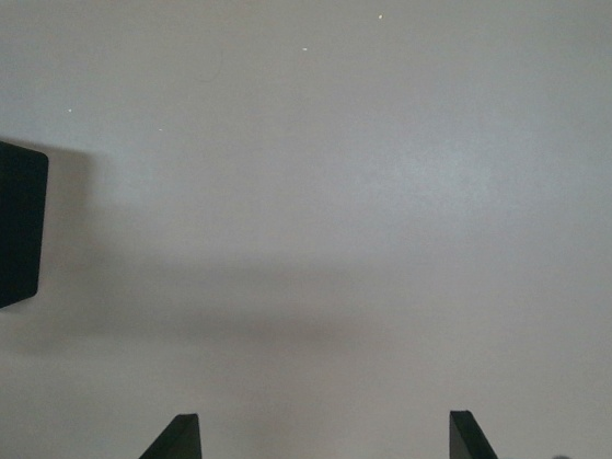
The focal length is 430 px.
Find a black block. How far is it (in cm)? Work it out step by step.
Pixel: (16, 224)
Opposite edges: (24, 148), (24, 299)
Size in the image = 299 − 148 = 151 px
True size ≈ 22.0 cm
Distance from the camera = focal length × true size ÷ size in the image = 430 × 22.0 ÷ 151 = 62.6 cm
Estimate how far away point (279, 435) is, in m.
0.672
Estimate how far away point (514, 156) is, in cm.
60.3
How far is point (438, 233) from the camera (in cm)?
62.1
